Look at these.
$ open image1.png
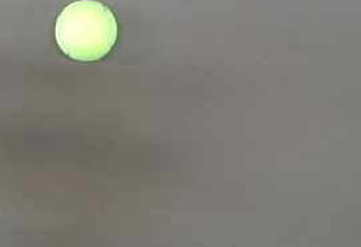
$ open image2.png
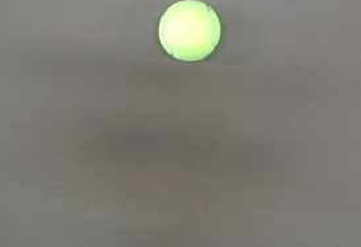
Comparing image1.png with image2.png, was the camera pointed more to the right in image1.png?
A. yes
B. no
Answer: A
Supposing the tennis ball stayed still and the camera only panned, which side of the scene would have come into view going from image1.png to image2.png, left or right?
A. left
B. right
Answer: A
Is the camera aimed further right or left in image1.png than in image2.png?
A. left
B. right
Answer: B
